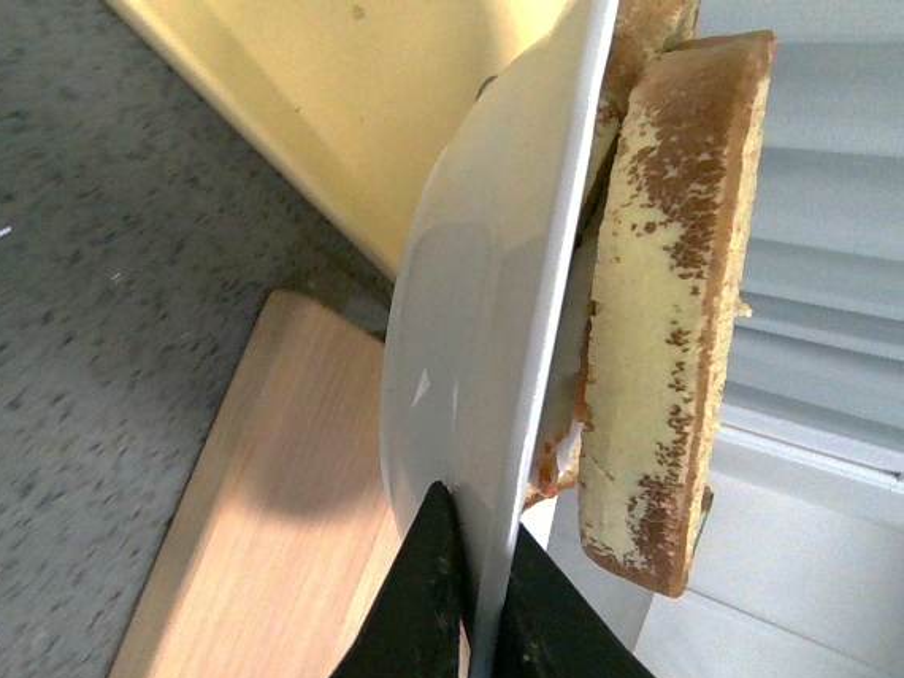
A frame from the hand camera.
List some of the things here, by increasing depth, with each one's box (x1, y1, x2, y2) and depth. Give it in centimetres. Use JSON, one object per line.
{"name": "toasted bread slice", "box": [579, 32, 774, 595], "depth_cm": 9.7}
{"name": "yellow tray", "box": [109, 0, 571, 278], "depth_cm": 19.7}

